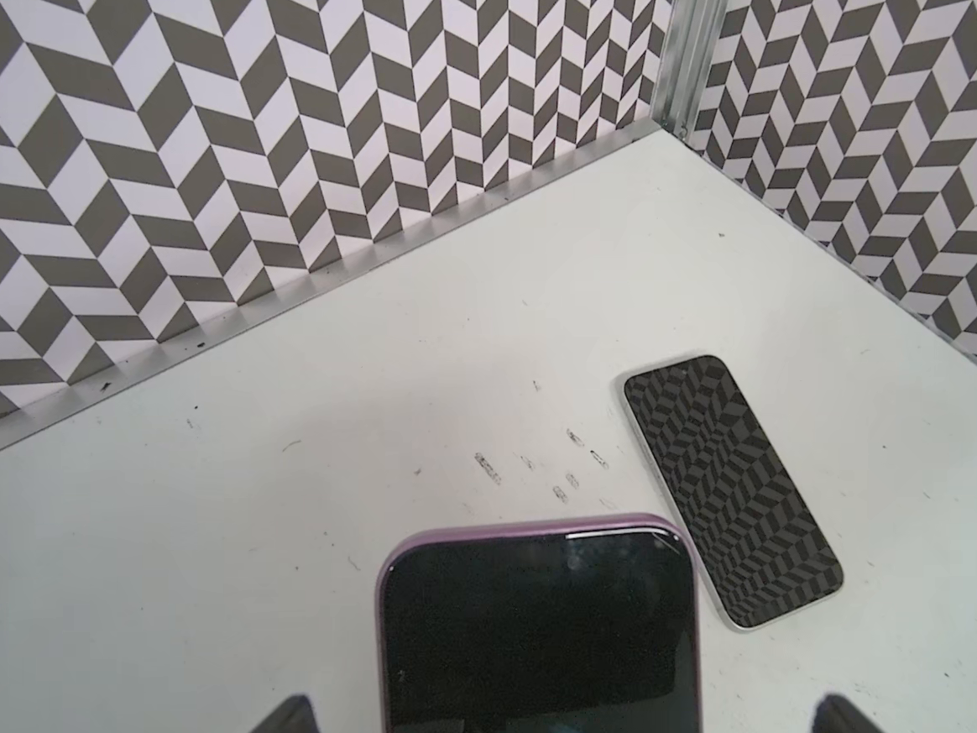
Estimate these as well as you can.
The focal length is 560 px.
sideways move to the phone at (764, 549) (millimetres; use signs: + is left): -119
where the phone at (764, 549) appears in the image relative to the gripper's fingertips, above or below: above
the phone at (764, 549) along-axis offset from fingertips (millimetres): 169
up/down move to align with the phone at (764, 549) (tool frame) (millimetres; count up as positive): -118
